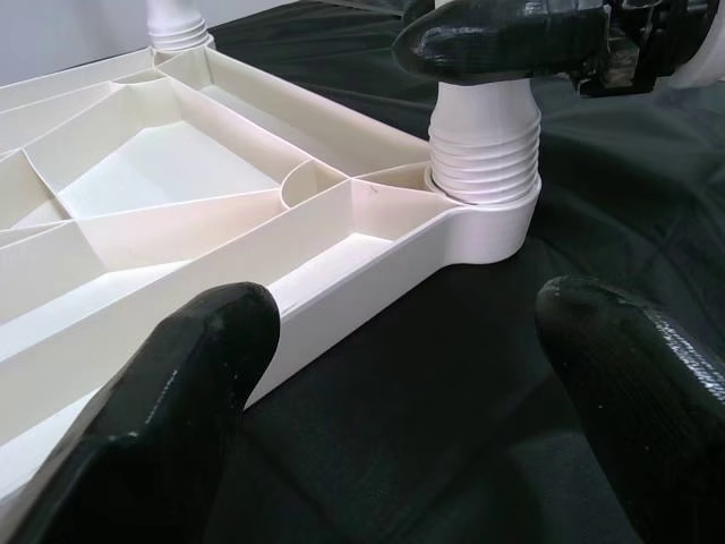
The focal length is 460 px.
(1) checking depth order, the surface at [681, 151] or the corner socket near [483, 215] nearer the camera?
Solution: The corner socket near [483, 215].
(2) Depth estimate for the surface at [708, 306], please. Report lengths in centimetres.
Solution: Roughly 17.5 centimeters.
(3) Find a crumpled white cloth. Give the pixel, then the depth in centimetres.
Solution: Not in view.
